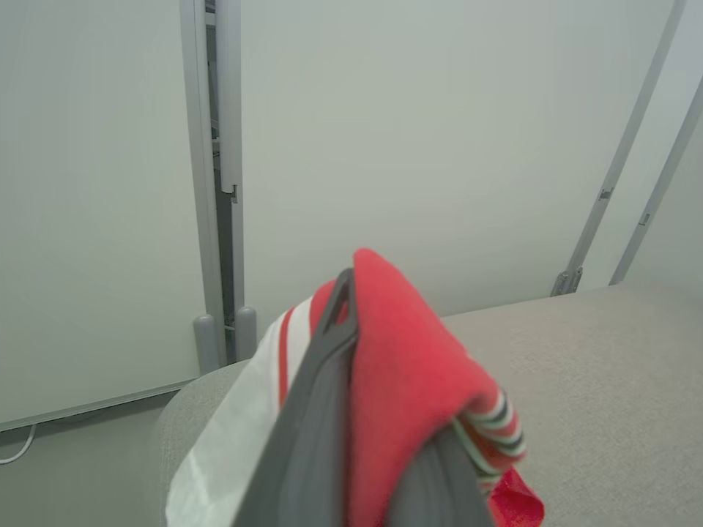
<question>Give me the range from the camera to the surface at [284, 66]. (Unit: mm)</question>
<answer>Maybe 557 mm.</answer>
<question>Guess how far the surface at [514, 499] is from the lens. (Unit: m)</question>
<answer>The camera is 0.252 m from the surface at [514, 499].</answer>
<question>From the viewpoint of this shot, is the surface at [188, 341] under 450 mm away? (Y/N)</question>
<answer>N</answer>
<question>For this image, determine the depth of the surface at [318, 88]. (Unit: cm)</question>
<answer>The depth is 59.2 cm.</answer>
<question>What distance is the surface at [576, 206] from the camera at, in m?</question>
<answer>Roughly 1.031 m.</answer>
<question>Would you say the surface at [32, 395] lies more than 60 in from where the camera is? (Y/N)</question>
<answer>N</answer>
